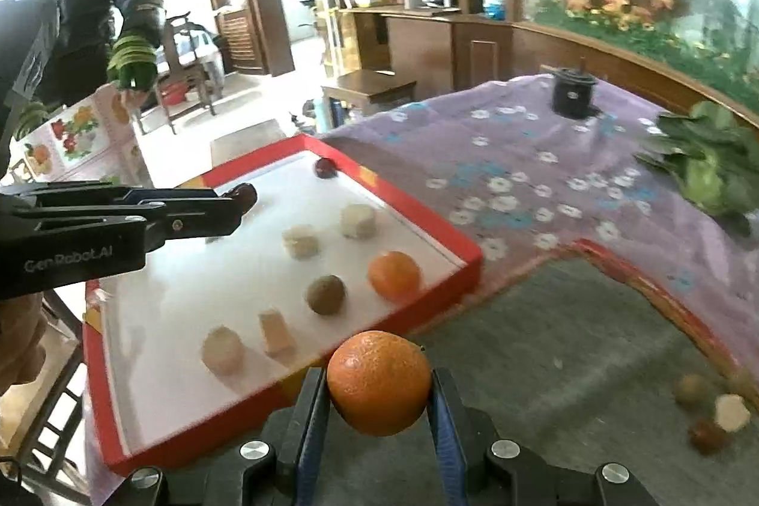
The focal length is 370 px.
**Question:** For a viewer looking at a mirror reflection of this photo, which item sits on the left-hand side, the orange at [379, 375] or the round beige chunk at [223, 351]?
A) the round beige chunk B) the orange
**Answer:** B

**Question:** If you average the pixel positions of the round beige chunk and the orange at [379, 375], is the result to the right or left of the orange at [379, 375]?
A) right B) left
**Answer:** B

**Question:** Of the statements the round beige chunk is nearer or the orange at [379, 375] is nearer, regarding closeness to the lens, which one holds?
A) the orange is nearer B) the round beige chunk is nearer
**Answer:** A

